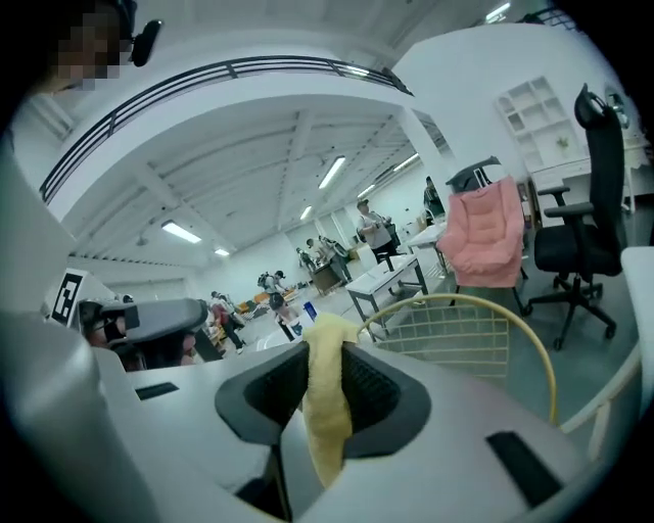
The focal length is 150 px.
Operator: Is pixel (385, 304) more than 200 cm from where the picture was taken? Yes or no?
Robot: no
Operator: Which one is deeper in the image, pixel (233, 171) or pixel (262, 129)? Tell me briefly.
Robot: Looking at pixel (262, 129) and pixel (233, 171), the one further back is pixel (233, 171).
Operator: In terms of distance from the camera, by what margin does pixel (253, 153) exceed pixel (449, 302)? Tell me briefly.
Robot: Pixel (253, 153) sits deeper in the scene than pixel (449, 302), by 62 cm.
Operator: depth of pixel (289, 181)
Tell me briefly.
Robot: Looking through the camera, pixel (289, 181) is about 285 cm away.
